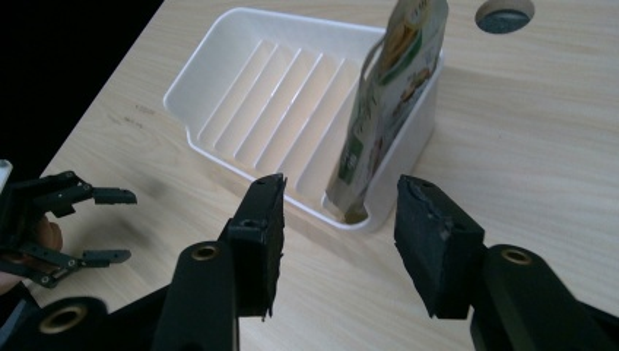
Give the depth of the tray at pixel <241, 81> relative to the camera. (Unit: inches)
12.6 in.
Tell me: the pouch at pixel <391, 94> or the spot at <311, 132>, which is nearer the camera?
The pouch at pixel <391, 94>.
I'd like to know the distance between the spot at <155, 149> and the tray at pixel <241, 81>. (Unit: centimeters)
18.7 cm.
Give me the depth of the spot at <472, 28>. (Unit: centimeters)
30.8 cm.
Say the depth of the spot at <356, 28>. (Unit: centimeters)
24.5 cm.
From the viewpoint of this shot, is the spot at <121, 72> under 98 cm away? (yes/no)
Yes.
